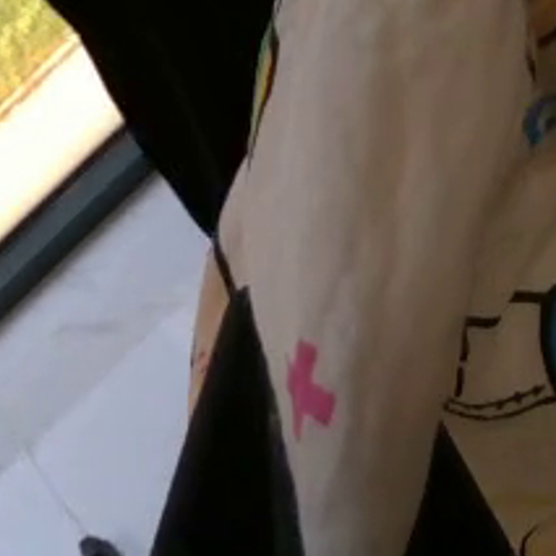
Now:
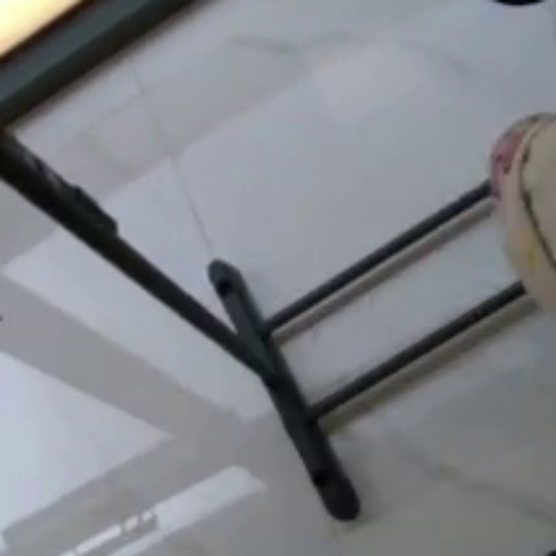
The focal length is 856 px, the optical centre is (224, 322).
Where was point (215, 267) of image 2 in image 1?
[86, 544]
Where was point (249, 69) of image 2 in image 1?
[80, 352]
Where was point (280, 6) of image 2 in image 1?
[97, 291]
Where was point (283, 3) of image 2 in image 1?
[99, 288]
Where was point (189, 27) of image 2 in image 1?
[19, 326]
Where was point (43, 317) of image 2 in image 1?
out of view
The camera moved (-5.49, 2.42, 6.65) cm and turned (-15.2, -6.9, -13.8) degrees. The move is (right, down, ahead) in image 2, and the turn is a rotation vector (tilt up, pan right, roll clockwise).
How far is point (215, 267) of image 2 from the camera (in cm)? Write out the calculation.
Match in image 1: (86, 544)
Lens distortion: small
Corrected for the turn = (86, 544) rotated by (15.2, 6.9, 13.8) degrees = (172, 287)
Disparity in x = 172 - 215 = -43 px
Pixels from centre = 172 - 224 = -52 px
Depth = (focal length * move right - pixels from centre * move ahead) / disparity = (856 * (-5.49) - (-52) * 6.65) / (-43) = (-4699.44 - (-345.8)) / (-43) = -4353.64 / (-43) = 101.2 cm
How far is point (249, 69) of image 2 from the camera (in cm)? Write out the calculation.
Match in image 1: (80, 352)
Lens distortion: small
Corrected for the turn = (80, 352) rotated by (15.2, 6.9, 13.8) degrees = (206, 101)
Disparity in x = 206 - 249 = -43 px
Pixels from centre = 206 - 224 = -18 px
Depth = (focal length * move right - pixels from centre * move ahead) / disparity = (856 * (-5.49) - (-18) * 6.65) / (-43) = (-4699.44 - (-119.7)) / (-43) = -4579.74 / (-43) = 106.5 cm
